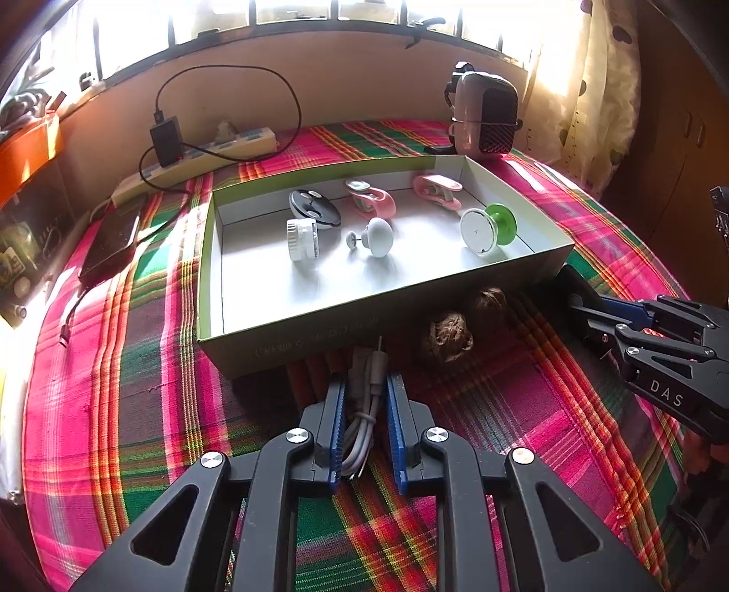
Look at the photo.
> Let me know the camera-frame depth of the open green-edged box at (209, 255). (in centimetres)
15.1
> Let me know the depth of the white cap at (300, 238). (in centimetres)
16.3
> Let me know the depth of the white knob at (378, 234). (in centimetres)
17.0
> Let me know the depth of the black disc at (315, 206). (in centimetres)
19.5
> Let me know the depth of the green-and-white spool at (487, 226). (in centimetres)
17.2
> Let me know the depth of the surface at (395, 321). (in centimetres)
13.9
